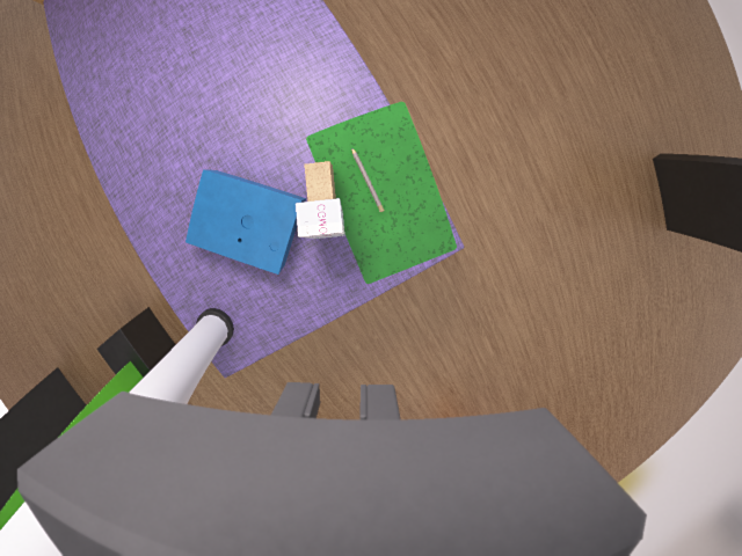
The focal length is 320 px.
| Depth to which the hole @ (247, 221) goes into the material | 0.006 meters |
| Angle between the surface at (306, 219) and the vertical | 79 degrees |
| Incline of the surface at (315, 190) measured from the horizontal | 0 degrees |
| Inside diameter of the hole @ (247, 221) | 0.026 meters |
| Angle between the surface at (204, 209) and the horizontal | 0 degrees |
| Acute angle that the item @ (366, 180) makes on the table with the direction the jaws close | 64 degrees |
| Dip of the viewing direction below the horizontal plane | 73 degrees |
